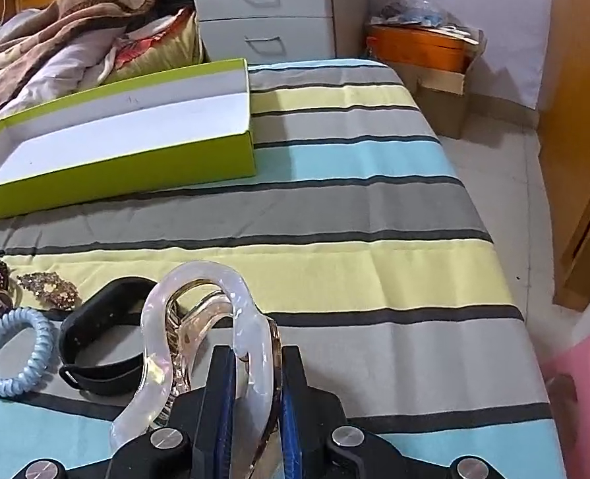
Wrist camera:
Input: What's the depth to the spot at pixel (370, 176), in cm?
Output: 26.1 cm from the camera.
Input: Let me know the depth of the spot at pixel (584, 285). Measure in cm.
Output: It's about 68.0 cm away.
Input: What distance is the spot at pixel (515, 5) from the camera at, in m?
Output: About 1.024 m.
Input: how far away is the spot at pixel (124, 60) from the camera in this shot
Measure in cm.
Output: Approximately 89.7 cm.
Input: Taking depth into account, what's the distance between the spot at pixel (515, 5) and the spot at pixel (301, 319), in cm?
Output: Roughly 137.5 cm in a straight line.
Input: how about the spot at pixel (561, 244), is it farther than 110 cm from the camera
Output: No.
